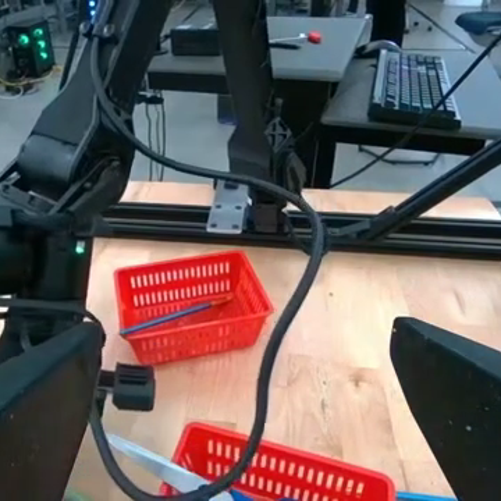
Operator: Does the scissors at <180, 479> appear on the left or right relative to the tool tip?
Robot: Left.
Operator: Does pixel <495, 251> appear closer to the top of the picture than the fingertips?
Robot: Yes.
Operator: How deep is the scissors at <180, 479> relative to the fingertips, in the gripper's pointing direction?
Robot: 0.151 m.
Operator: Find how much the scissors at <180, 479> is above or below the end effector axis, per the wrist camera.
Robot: Down by 0.206 m.
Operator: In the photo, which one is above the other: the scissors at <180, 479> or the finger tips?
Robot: The finger tips.
